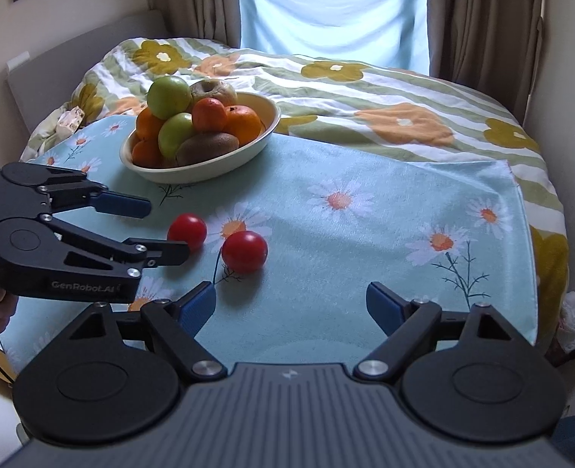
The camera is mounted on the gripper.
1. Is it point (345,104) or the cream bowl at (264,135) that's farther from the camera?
Point (345,104).
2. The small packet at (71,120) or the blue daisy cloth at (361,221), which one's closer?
The blue daisy cloth.
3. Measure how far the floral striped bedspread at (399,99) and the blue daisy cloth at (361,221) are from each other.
About 769 millimeters.
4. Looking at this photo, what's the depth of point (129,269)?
About 127 millimeters.
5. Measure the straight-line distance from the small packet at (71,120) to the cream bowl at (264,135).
About 1092 millimeters.
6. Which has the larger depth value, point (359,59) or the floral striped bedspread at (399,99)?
Point (359,59).
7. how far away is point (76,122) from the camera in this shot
About 856 millimeters.
